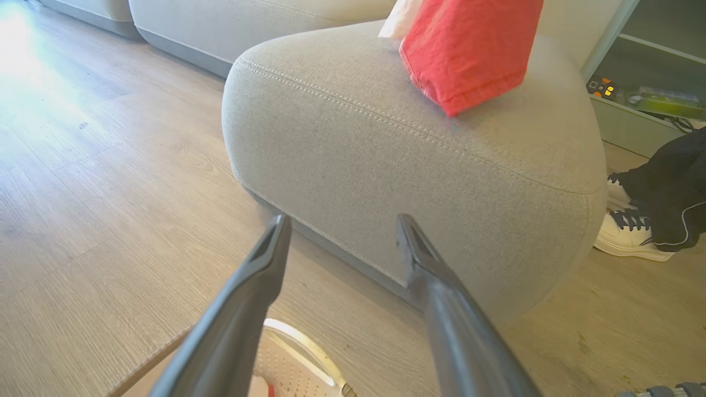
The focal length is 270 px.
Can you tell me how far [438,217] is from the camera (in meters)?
0.316

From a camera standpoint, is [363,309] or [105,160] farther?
[105,160]

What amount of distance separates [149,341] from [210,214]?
27.1 centimetres

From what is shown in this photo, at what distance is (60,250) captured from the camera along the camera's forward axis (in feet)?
1.596

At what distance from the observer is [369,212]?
0.369 meters

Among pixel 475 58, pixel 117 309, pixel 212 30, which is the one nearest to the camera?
pixel 475 58

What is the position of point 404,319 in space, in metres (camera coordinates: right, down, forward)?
(0.096, 0.238, 0.495)

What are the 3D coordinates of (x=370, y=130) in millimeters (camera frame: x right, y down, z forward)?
(23, -72, 326)

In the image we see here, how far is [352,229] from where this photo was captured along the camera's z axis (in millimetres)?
407

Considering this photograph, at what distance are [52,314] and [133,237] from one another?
17.1 cm

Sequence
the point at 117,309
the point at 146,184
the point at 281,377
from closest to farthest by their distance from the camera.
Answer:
the point at 281,377
the point at 117,309
the point at 146,184

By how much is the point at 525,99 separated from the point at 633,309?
0.618m

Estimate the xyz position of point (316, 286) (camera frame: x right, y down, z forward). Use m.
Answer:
(-0.067, 0.184, 0.518)

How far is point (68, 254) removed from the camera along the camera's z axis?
0.482 meters

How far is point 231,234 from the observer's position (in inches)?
22.75

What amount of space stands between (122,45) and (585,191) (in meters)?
1.841

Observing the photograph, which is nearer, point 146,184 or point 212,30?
point 146,184

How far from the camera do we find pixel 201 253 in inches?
20.95

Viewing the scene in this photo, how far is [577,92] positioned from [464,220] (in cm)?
33.5

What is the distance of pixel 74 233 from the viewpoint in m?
0.517

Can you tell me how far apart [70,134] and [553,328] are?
130.2 cm

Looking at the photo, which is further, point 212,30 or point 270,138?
point 212,30

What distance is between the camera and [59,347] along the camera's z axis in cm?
37.4
